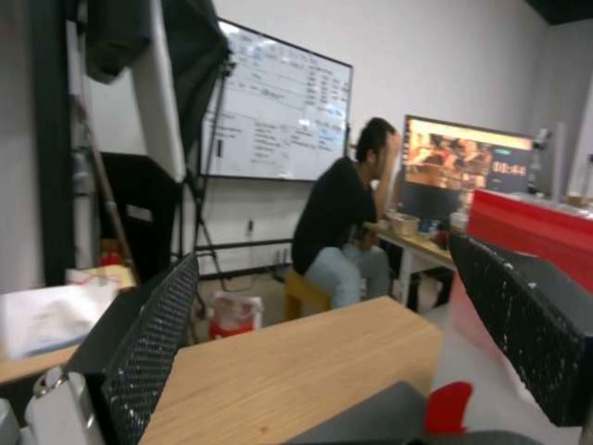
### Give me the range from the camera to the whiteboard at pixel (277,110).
250.3 centimetres

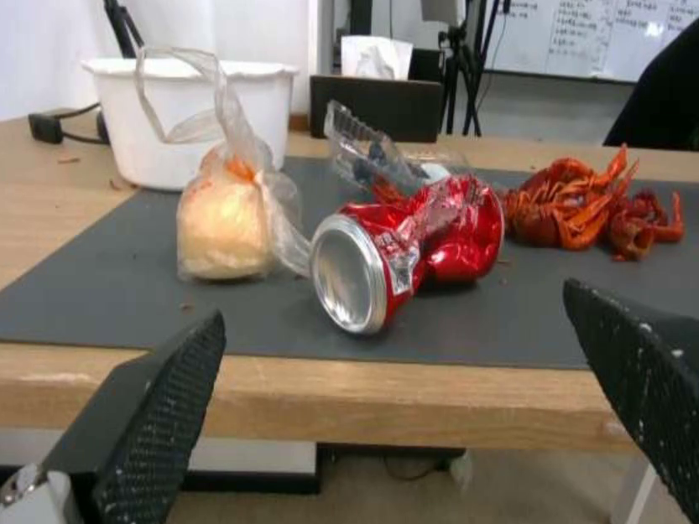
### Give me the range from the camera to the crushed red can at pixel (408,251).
22.7 centimetres

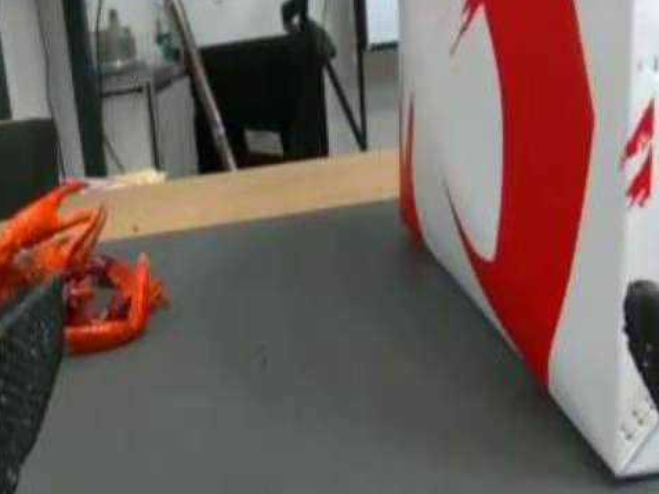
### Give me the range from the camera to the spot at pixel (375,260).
44.2 centimetres

